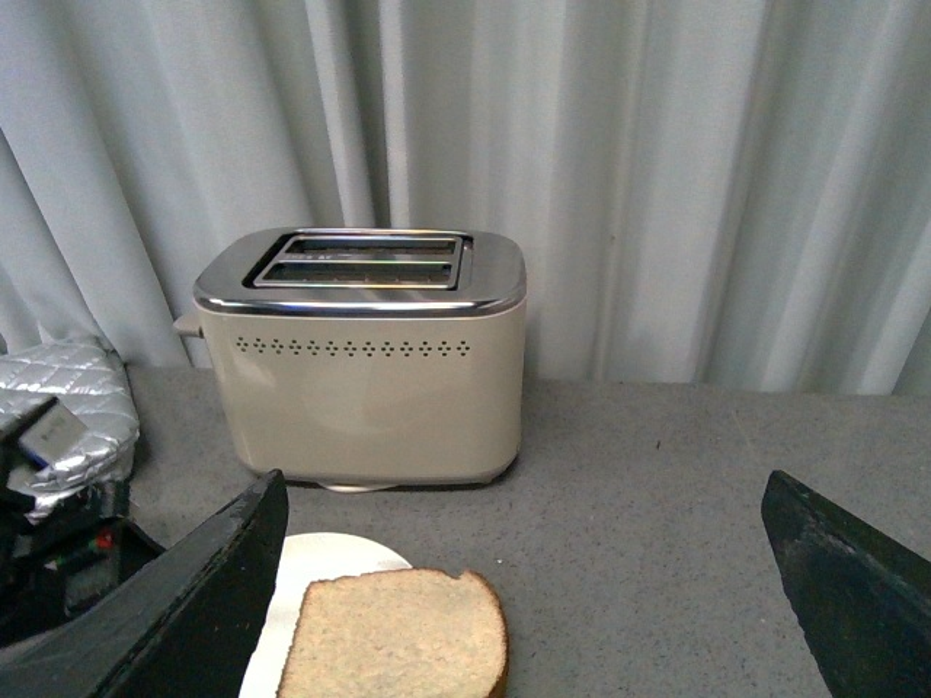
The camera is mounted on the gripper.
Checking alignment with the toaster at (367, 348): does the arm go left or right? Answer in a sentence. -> Aligning the TCP with the toaster at (367, 348) requires a shift to the left.
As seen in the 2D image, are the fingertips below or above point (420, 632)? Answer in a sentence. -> The fingertips appear above point (420, 632) in the 2D image.
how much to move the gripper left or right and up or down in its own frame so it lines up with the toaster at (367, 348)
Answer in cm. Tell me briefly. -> Move the gripper 7.9 centimeters left and 13.2 centimeters down.
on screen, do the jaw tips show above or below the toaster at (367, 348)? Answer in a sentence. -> In the picture, the jaw tips are below the toaster at (367, 348).
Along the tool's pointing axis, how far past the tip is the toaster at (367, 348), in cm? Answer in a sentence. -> For the fingertips to be even with the toaster at (367, 348), the arm must advance 28.4 centimeters.
